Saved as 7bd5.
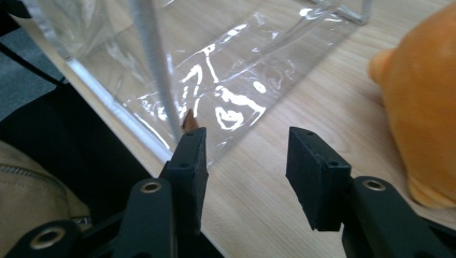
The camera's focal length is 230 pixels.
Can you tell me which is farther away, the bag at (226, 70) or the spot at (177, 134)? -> The bag at (226, 70).
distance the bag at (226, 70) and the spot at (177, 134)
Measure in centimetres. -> 13.5 centimetres.
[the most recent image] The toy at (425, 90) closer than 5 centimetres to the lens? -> No.
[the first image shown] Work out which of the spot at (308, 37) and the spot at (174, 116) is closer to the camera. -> The spot at (174, 116).
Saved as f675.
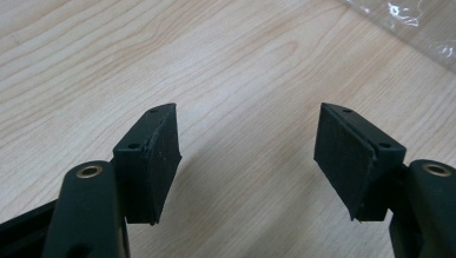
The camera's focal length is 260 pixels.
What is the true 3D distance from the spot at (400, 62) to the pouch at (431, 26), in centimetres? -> 3.9 centimetres.
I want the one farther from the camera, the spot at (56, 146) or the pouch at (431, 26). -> The pouch at (431, 26).
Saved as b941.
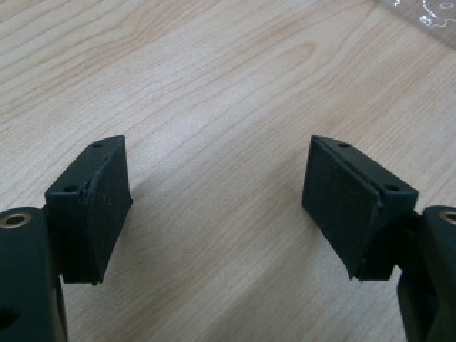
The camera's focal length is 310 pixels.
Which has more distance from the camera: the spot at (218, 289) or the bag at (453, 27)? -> The bag at (453, 27).
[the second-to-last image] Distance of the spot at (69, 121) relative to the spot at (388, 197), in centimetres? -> 13.3 centimetres.
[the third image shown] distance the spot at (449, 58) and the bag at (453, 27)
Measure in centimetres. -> 2.2 centimetres.
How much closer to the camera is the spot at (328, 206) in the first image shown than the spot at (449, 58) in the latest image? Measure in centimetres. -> 7.2 centimetres.
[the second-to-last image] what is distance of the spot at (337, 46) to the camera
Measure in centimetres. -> 14.3 centimetres.
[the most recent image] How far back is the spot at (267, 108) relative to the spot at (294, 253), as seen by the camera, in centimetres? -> 2.4 centimetres.
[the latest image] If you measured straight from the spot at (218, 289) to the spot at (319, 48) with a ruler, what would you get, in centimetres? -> 11.1 centimetres.
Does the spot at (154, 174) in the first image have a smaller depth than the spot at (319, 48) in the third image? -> No.
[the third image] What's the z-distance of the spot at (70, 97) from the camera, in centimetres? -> 11.8 centimetres.
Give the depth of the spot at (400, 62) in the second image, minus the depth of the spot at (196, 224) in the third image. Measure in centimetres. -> 3.6 centimetres.
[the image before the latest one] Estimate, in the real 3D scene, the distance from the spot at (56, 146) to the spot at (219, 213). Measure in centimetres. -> 8.0 centimetres.
